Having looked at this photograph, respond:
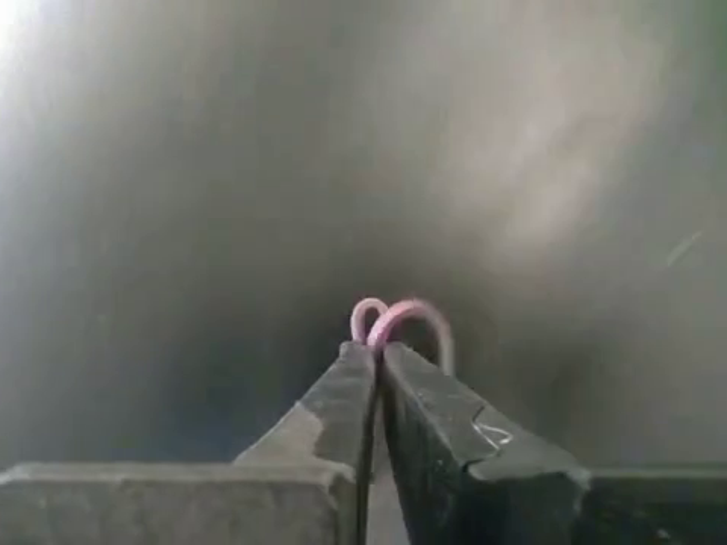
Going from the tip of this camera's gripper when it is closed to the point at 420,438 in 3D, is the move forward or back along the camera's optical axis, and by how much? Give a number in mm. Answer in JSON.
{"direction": "back", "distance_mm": 36}

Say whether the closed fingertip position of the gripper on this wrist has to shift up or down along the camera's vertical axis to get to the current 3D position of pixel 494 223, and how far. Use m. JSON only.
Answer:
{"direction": "up", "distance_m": 0.033}

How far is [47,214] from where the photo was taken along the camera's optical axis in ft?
0.422

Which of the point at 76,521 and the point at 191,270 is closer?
the point at 76,521

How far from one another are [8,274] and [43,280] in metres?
0.010

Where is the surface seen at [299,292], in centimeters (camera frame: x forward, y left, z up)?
(12.9, 1.7, -0.5)

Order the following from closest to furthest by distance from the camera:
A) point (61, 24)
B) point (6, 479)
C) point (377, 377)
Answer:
point (6, 479)
point (377, 377)
point (61, 24)

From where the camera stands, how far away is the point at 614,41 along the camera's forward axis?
0.418 ft

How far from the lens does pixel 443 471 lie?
0.064 m

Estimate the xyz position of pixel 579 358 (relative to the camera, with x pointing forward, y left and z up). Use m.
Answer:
(0.130, -0.056, -0.022)

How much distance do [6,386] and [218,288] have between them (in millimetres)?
68

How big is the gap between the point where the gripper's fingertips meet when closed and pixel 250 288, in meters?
0.042

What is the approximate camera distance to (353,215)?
129 millimetres

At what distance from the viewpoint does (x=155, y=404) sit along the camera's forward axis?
0.131 meters

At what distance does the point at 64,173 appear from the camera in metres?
0.128

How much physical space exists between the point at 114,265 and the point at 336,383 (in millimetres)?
82

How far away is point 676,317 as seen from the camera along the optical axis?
130mm

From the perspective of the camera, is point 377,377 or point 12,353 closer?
point 377,377

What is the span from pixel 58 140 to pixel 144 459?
91 mm

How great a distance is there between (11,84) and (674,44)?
17.3cm

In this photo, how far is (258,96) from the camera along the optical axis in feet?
0.419

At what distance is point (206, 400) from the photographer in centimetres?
13.0

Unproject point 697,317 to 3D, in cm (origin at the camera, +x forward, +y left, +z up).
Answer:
(13.0, -8.5, -1.1)

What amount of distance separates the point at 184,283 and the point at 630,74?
12.7cm

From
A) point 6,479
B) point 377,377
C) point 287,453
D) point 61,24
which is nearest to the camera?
point 6,479

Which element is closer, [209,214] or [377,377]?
[377,377]

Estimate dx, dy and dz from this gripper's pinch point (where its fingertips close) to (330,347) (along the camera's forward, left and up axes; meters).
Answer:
(0.018, 0.012, 0.001)
